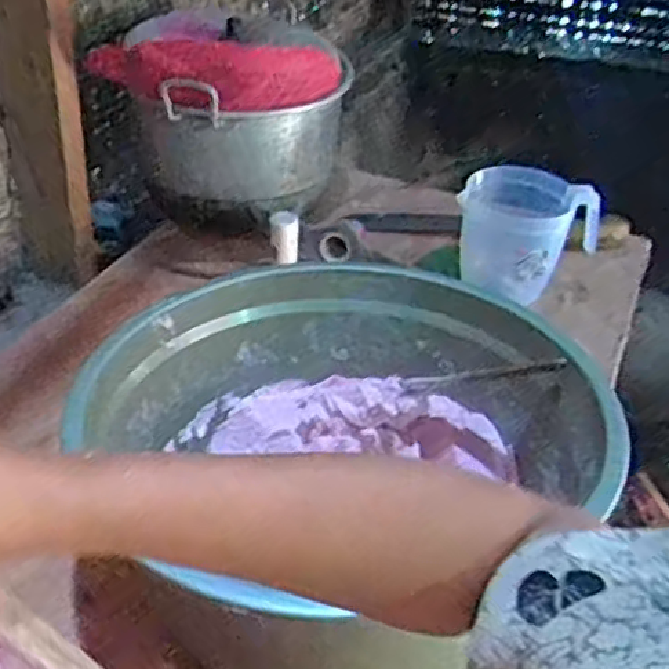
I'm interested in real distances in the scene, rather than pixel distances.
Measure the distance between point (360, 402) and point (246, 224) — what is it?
1.431 ft

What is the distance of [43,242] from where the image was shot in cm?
120.6

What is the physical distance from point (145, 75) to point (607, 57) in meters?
1.407

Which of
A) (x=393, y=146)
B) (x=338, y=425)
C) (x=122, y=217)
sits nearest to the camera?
(x=338, y=425)

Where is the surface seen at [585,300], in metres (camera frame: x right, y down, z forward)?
(0.315, -0.043, 1.075)

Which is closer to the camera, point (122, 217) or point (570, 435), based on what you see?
point (570, 435)

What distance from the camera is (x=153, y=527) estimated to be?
34.2 centimetres

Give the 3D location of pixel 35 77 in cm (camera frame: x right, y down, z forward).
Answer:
(-37.2, -31.8, 105.5)

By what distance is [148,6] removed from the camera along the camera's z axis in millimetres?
1297

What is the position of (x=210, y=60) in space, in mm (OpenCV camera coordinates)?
(-144, -317, 987)

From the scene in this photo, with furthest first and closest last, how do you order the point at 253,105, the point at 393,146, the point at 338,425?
the point at 393,146, the point at 253,105, the point at 338,425

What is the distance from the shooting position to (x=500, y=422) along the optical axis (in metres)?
0.797

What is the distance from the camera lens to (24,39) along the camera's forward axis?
1.025 m

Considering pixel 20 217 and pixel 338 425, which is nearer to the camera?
pixel 338 425

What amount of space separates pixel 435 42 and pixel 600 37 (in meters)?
0.390

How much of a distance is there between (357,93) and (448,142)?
51.9cm

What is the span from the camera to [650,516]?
193.9 cm

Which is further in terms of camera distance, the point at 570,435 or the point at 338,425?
the point at 338,425

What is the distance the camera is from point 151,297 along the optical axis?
1.065 m

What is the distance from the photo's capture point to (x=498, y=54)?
2.157 meters

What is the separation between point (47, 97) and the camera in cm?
106.5

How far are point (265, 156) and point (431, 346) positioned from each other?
41.1 cm
